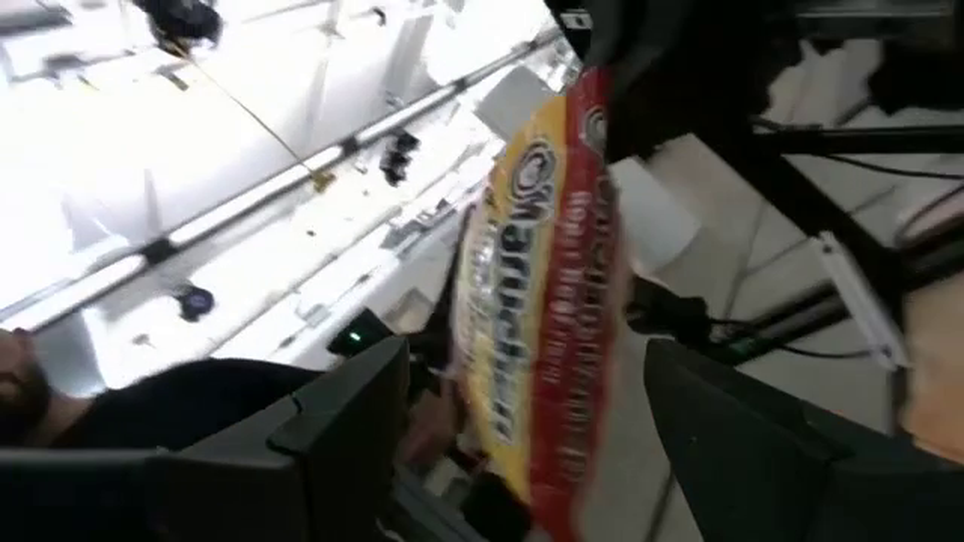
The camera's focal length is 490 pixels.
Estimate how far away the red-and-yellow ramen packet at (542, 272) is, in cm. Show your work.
Actual size ≈ 12.7 cm
Opposite edges: (507, 484), (574, 84)
Apparent size = √((574 − 507)² + (484 − 84)²) = 406 px
Depth = focal length × actual size ÷ apparent size = 490 × 12.7 ÷ 406 = 15.3 cm
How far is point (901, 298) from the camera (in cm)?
51.3
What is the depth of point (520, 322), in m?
0.146
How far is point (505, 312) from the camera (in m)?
0.152
